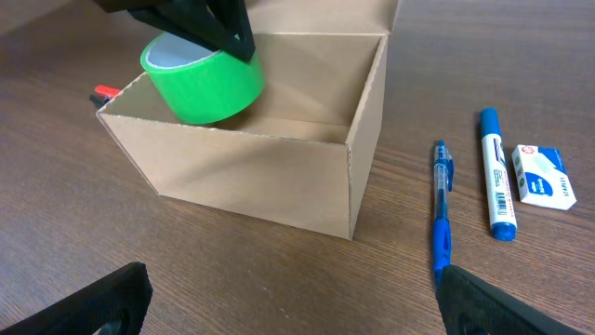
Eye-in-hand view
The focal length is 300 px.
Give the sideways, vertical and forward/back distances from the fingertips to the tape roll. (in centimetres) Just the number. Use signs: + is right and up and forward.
[-7, +3, +16]
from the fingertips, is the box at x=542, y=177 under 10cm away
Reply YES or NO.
NO
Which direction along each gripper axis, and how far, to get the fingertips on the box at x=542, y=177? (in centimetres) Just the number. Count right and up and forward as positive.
[+19, -3, +13]
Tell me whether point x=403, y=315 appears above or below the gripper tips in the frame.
below
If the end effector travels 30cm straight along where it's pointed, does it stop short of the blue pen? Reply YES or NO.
NO
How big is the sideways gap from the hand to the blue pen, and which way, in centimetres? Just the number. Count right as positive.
+13
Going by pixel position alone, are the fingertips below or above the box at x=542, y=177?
below
